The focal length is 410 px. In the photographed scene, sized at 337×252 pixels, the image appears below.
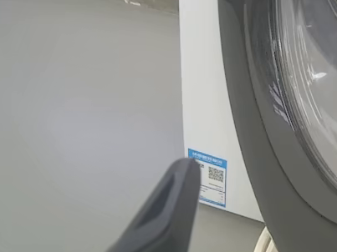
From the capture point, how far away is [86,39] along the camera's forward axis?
1.290m

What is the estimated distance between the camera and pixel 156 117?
0.983 metres

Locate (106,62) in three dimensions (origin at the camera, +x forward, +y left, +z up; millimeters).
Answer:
(1200, 162, 175)

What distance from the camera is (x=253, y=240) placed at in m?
0.672

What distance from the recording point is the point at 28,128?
98.0 cm

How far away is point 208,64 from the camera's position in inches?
21.43

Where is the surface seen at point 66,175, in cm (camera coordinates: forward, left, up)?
(85.2, 18.8, -9.7)

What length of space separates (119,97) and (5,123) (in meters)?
0.246

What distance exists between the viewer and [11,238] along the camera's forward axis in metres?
0.739

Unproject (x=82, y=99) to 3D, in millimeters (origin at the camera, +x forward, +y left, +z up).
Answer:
(1054, 197, 62)

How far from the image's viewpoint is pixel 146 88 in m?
1.086

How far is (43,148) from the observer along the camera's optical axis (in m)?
0.924

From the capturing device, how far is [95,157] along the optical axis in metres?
0.889
